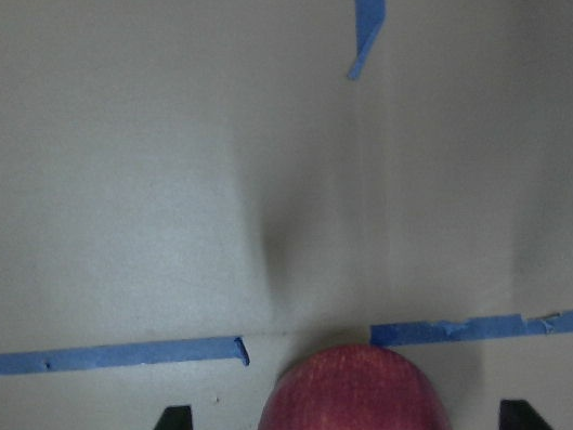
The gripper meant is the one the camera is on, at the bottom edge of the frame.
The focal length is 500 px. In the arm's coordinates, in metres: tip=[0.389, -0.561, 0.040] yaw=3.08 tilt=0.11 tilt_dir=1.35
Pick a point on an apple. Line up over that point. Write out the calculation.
Apple: pixel (354, 421)
Spot straight below the gripper: (342, 414)
Offset right in the image ≈ 0.003 m
Offset up in the image ≈ 0.002 m
Image right, in the arm's axes = (cos(yaw), sin(yaw)) = (cos(3.08), sin(3.08)) = (-0.998, 0.062)
Image up, in the arm's axes = (-sin(yaw), cos(yaw)) = (-0.062, -0.998)
Move = offset right * image right + offset up * image up = 0.003 * (-0.998, 0.062) + 0.002 * (-0.062, -0.998) = (-0.003, -0.002) m
Goal = tip + move = (0.389, -0.561) + (-0.003, -0.002) = (0.386, -0.563) m
Distance to move = sqrt((-0.003)^2 + (-0.002)^2) = 0.004 m
Lined up before moving (within 0.02 m)? 0.004 < 0.02, so yes
